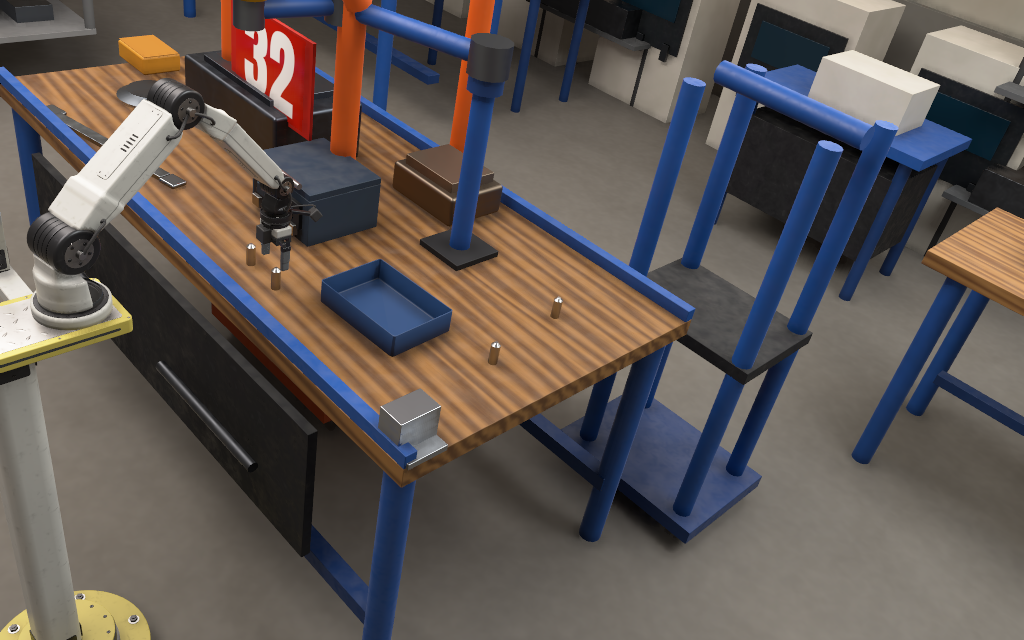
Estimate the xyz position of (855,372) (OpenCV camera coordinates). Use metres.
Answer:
(1.455, 0.222, 3.782)

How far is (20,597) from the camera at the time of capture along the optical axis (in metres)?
2.278

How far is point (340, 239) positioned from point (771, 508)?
67.69 inches

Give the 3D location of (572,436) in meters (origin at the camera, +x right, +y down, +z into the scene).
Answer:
(0.202, 0.388, 2.976)

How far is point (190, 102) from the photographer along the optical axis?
63.23 inches

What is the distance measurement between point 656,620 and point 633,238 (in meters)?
2.244

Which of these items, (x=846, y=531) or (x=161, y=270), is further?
(x=161, y=270)

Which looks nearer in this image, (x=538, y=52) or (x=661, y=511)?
(x=661, y=511)

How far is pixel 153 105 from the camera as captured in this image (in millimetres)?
1600

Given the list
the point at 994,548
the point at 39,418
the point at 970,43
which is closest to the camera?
the point at 39,418

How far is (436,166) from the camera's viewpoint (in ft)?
8.185

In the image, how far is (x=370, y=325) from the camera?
6.485 ft

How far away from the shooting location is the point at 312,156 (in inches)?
92.66

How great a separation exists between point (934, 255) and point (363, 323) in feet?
6.172

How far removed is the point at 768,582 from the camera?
9.028ft

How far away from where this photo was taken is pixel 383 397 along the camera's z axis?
1855mm

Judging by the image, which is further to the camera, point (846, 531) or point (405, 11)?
point (405, 11)

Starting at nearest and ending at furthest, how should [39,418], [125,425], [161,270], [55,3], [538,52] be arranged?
[39,418] → [125,425] → [161,270] → [55,3] → [538,52]

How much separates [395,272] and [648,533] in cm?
126.5

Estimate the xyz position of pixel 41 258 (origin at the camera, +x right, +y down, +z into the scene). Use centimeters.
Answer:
(-82.0, -10.7, 155.6)

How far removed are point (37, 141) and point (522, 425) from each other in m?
1.778

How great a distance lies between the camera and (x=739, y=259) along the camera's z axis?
4421mm

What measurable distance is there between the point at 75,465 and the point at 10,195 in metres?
1.675
